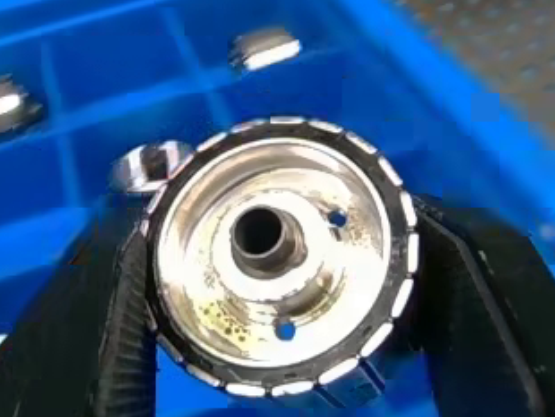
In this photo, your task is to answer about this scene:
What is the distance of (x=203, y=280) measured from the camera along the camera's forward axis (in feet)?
0.315

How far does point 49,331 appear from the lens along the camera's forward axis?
0.238 feet

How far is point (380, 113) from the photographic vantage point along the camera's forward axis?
231 millimetres

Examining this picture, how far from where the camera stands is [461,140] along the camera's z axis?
7.52 inches

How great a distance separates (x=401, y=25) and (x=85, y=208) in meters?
0.116

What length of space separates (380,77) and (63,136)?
103 mm

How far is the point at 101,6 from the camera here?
25.5 centimetres

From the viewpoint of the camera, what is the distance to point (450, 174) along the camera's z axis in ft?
0.664

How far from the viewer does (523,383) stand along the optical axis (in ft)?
0.228

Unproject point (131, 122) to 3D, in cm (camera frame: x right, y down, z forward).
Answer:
(-4.8, -2.8, 23.0)

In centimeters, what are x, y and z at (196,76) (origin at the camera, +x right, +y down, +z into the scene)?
(-2.9, -4.8, 25.1)

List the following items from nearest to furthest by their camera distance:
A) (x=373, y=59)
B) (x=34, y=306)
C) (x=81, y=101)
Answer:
(x=34, y=306) → (x=373, y=59) → (x=81, y=101)

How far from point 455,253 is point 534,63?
0.800 ft

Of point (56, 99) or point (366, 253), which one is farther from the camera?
point (56, 99)

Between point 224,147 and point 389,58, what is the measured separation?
130 millimetres

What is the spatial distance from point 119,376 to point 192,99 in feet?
0.553

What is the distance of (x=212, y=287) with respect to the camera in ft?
0.313

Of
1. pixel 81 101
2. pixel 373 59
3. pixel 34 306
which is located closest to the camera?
pixel 34 306

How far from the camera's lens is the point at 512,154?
17.7 centimetres

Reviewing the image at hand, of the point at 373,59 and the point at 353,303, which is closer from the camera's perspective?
the point at 353,303

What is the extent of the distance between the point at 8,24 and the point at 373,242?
0.202 meters

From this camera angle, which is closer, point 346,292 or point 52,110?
point 346,292

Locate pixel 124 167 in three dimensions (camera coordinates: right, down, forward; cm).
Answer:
(-4.9, -1.3, 22.7)
